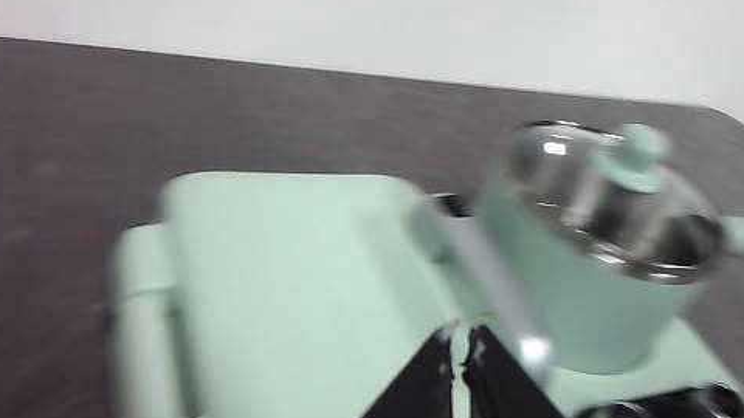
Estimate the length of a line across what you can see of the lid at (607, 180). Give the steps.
Actual size ≈ 15.1 cm
Endpoints: (534, 123), (714, 265)
Size in pixels = √((714 − 534)² + (265 − 123)²) = 229 px
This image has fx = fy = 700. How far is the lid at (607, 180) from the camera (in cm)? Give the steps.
Distance = focal length × actual size / size in pixels = 700 × 15.1 / 229 = 46.2 cm
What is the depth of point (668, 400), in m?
0.441
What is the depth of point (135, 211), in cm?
49.9
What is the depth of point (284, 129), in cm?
65.7
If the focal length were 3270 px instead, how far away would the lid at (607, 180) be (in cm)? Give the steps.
Distance = focal length × actual size / size in pixels = 3270 × 15.1 / 229 = 215.6 cm
